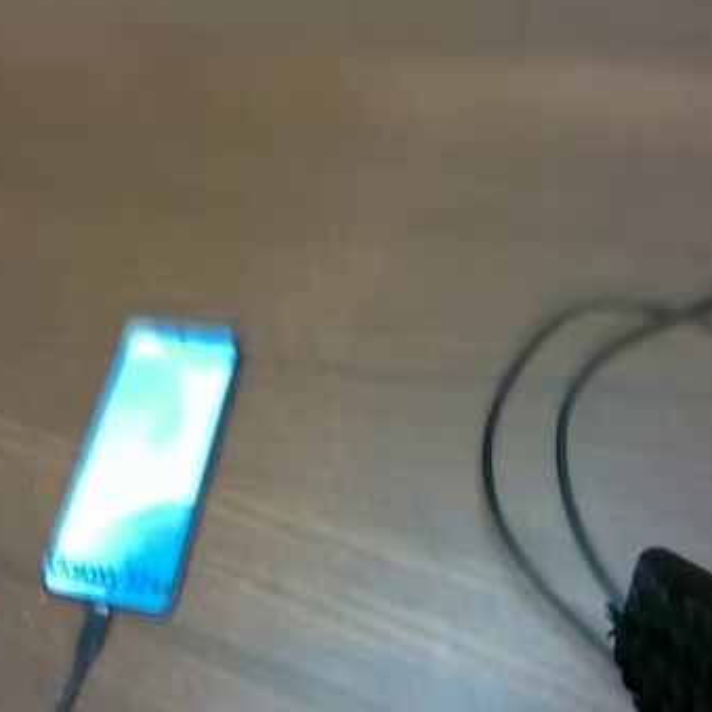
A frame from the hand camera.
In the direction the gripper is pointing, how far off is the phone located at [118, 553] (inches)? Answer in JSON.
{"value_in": 8.0}

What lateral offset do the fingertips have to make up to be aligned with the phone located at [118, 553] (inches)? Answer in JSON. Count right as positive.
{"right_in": -3.8}

